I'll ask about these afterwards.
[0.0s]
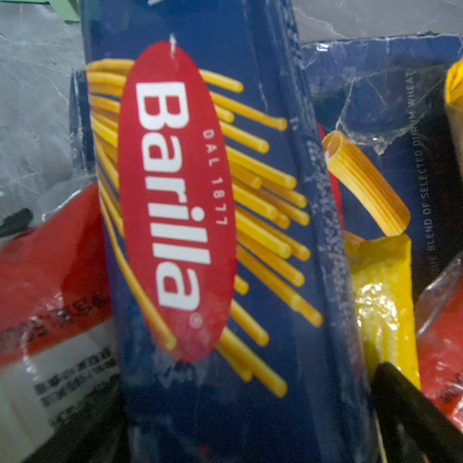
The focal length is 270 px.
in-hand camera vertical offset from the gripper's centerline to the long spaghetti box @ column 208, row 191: 65 mm up
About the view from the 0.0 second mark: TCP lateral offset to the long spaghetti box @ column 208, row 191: 13 mm left
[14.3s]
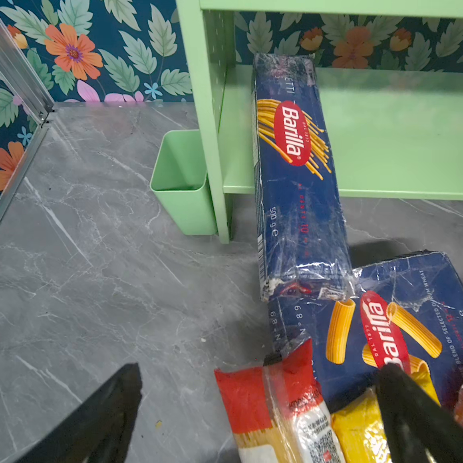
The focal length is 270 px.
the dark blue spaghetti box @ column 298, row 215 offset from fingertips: 29 mm right, 5 mm up, 118 mm forward
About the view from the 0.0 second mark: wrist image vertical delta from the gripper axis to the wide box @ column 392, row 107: 77 mm up
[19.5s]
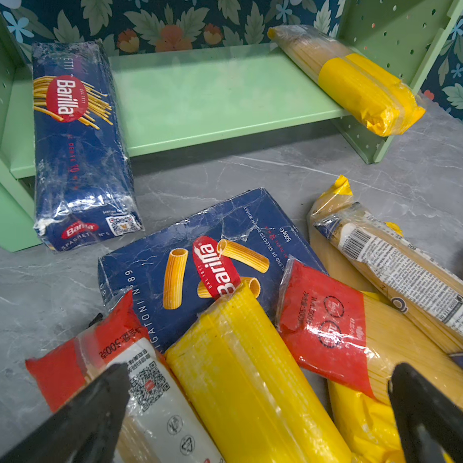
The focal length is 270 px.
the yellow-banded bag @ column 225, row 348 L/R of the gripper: left
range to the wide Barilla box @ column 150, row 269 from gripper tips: 210 mm
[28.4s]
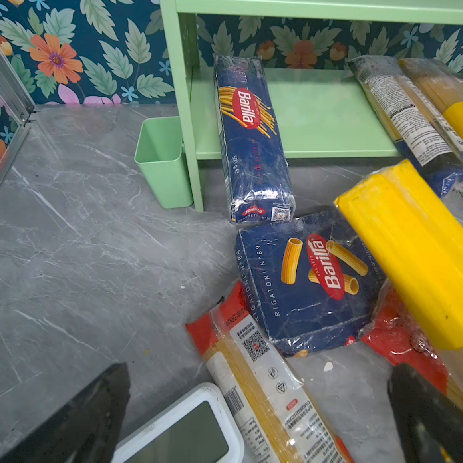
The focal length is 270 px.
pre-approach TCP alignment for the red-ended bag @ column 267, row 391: 8 mm right, 181 mm down
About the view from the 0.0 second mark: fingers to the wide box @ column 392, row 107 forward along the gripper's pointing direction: 86 mm
